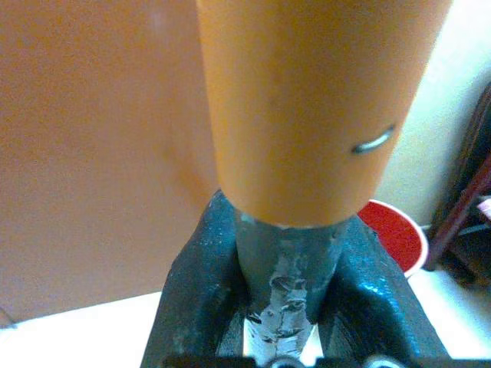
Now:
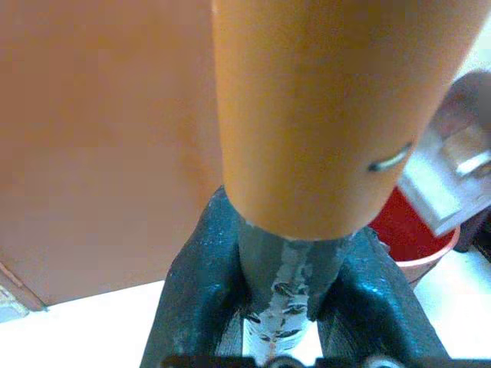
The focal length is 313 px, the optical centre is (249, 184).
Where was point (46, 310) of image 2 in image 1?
[14, 327]
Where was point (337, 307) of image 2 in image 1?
on the gripper
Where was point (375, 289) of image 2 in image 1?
on the gripper
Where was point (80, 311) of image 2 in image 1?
[54, 328]
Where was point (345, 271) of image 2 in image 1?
on the gripper
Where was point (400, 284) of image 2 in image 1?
on the gripper
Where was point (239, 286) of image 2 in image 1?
on the gripper
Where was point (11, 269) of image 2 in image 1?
out of view
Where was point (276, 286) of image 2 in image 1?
on the gripper
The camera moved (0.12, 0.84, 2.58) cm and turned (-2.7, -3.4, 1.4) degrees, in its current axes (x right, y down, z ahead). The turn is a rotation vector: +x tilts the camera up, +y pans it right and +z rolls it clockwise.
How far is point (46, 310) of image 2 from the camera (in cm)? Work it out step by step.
Same point in image 1: (14, 327)
Lens distortion: small
Corrected for the turn = (14, 327) rotated by (2.7, 3.4, -1.4) degrees = (49, 309)
Disparity in x = 49 − 46 = 3 px, too small to triangulate
Depth ≈ 85.8 cm
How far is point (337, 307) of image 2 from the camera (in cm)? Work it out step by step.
Same point in image 1: it moves with the camera, so can't triangulate
Depth ≈ 6.3 cm
